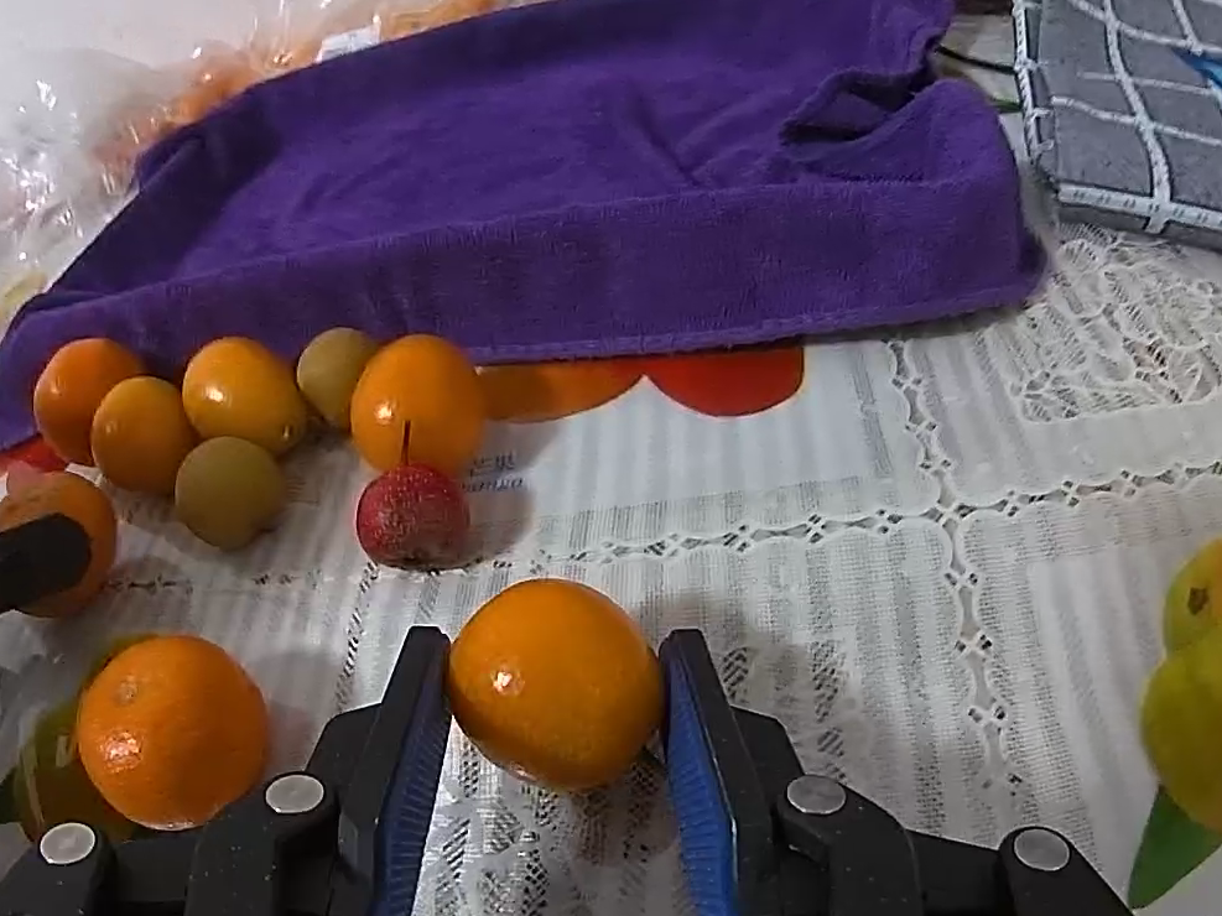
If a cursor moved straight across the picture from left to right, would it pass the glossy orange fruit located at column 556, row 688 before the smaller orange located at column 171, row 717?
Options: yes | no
no
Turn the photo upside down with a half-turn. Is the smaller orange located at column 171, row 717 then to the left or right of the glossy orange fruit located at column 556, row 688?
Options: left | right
right
